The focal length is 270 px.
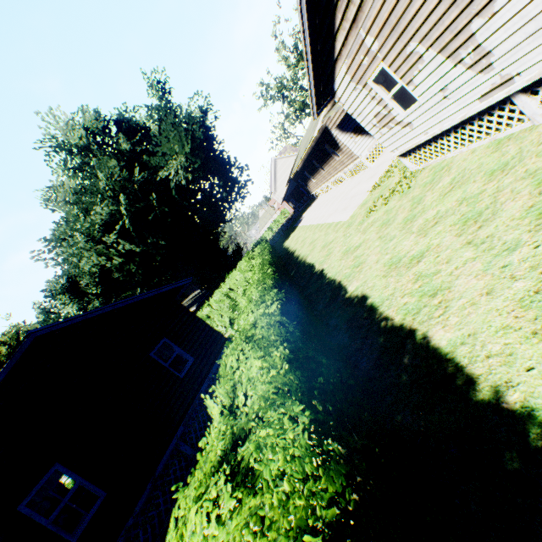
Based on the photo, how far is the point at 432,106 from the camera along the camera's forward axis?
747 cm

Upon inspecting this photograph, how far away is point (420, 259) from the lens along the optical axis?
619 cm

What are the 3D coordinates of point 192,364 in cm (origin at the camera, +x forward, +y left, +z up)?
(1149, 332, -397)

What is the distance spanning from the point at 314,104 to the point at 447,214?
7.06m

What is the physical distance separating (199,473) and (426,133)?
1024 cm

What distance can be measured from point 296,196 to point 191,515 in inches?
2010

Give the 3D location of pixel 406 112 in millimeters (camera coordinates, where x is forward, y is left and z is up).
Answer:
(8398, -4186, 4921)

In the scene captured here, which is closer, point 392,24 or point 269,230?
point 392,24

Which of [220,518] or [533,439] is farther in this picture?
[533,439]

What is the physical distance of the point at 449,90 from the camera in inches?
264

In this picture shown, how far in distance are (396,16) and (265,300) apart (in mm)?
7036

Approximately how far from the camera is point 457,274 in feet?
16.0

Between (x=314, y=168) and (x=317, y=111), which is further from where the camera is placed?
(x=314, y=168)

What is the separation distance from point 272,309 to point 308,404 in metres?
2.68

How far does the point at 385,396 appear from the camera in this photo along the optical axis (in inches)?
172

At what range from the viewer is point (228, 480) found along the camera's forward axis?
254cm

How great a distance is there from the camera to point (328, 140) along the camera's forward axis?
20.0 metres

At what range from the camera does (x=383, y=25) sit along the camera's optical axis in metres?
6.50

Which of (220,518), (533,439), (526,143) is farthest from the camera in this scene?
(526,143)

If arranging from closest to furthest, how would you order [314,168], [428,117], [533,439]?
[533,439]
[428,117]
[314,168]

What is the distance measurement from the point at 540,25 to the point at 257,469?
7730 mm

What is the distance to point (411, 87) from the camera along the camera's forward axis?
7438 mm

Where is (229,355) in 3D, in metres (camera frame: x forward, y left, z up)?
(5.10, 0.77, -1.59)
